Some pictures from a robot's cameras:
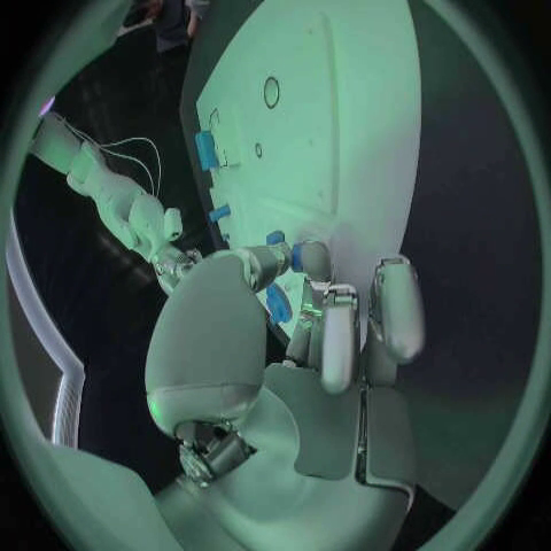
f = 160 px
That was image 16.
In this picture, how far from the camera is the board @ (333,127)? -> 80mm or so.
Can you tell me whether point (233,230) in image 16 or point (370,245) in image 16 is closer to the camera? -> Point (370,245) in image 16, by the look of it.
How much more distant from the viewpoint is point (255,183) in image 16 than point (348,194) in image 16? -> Point (255,183) in image 16 is farther by 79mm.
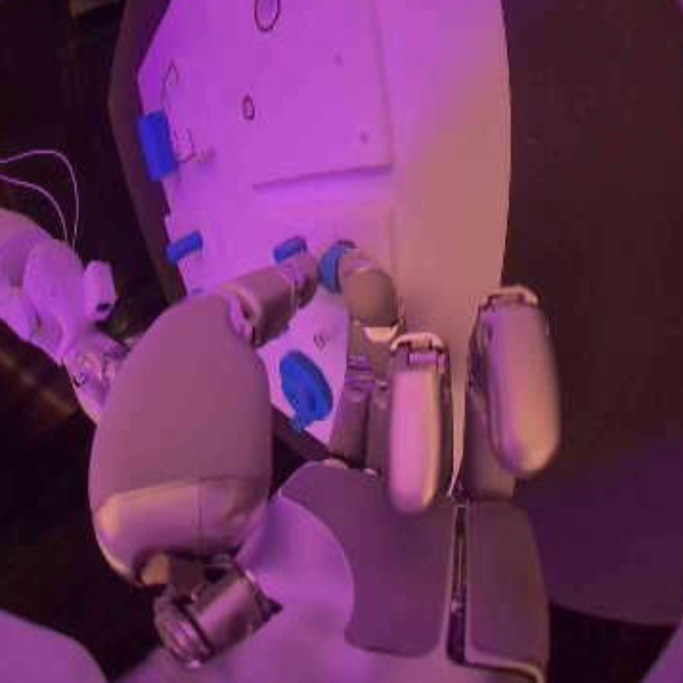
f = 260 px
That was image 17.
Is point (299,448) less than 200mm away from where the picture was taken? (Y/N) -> N
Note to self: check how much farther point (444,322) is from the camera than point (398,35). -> 49mm more distance.
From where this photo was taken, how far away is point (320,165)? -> Approximately 120mm.
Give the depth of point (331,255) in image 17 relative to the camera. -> The depth is 132mm.
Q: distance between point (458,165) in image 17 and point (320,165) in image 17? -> I'd say 67mm.
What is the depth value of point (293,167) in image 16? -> Estimated at 117mm.
